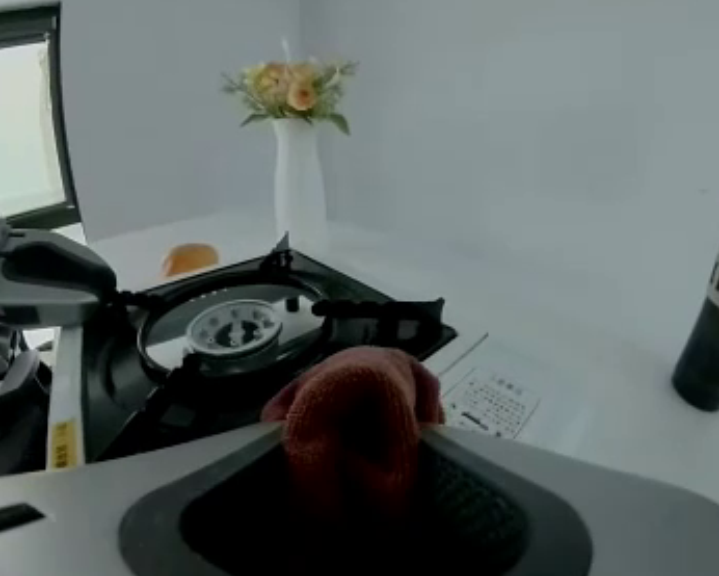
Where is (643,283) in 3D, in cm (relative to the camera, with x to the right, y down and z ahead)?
(75.3, -0.2, 66.6)

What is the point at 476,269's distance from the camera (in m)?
0.53

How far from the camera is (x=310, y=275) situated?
0.28 metres

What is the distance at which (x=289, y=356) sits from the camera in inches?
7.09

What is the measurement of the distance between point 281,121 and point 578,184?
0.76m

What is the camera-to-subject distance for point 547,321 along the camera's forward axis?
0.38m

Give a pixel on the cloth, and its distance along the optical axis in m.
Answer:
[352,408], 0.092 m

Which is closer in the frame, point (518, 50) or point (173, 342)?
point (173, 342)

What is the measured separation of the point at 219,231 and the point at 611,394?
0.77m

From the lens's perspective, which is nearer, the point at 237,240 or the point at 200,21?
the point at 237,240

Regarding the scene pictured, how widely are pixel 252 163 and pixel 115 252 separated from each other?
3.006ft

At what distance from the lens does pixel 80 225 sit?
105.9cm

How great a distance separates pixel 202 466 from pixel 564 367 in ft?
1.13

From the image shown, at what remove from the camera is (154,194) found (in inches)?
43.41

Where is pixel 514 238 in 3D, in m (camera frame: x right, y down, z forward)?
(0.480, -0.151, 0.903)

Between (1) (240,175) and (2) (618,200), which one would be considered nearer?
(2) (618,200)

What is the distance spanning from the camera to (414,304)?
19.7cm

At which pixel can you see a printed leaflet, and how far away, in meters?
(491, 402), 0.153 meters

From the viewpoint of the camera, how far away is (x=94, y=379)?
0.15 m

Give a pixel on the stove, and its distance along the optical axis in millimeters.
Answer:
[233, 331], 218 millimeters
